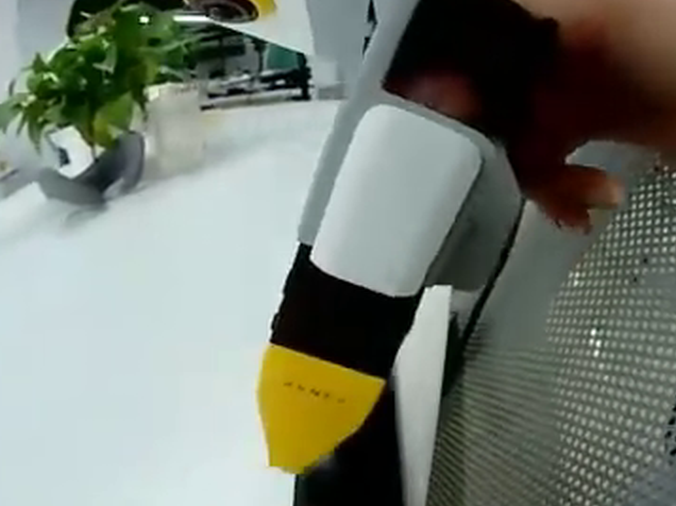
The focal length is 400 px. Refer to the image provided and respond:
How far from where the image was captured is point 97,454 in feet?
0.457

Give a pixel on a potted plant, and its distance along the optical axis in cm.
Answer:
(93, 99), 49.0 cm

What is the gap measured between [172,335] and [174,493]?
0.348ft

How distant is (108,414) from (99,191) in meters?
0.403

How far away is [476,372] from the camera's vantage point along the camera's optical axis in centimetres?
17.2

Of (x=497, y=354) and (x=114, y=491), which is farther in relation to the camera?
(x=497, y=354)

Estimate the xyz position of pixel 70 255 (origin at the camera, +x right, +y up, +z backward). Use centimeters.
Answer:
(-27.0, 1.3, -34.2)

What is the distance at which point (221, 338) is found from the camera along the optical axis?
0.683 feet

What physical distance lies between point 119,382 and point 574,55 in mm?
230

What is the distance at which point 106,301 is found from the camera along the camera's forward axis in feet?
0.836

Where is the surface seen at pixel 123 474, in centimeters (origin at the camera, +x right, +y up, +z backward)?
(-9.2, -8.6, -13.0)

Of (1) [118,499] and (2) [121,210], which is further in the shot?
(2) [121,210]

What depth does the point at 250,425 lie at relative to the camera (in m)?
0.154

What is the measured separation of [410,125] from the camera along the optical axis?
7.1cm

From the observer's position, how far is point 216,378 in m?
0.181

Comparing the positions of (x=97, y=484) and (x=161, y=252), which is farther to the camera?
(x=161, y=252)

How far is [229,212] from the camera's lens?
38.1cm

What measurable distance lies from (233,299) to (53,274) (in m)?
0.217
